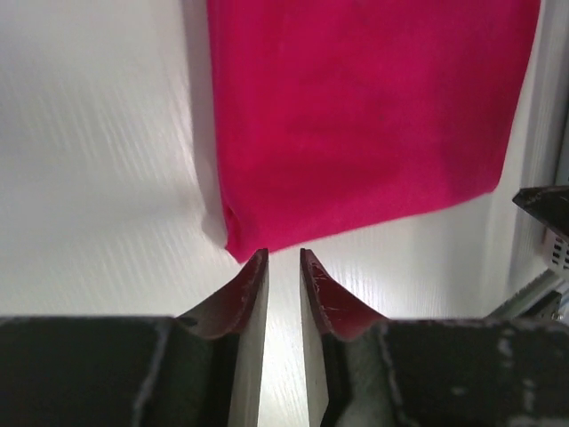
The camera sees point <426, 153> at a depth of 23.9 centimetres.
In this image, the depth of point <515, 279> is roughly 40.6 centimetres.
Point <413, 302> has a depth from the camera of 30.4 centimetres.
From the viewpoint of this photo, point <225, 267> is 19.1 centimetres away.
